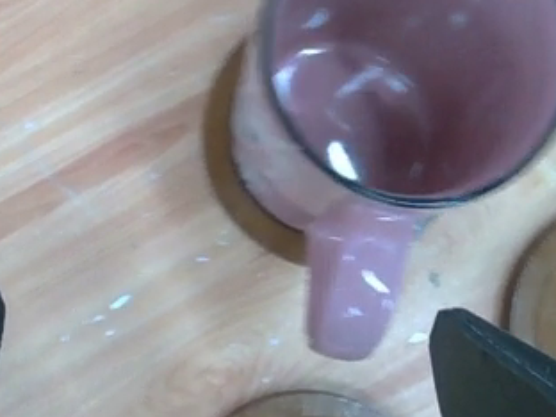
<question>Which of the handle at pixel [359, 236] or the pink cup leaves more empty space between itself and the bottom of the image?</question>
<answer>the pink cup</answer>
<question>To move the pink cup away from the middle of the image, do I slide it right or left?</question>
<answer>right</answer>
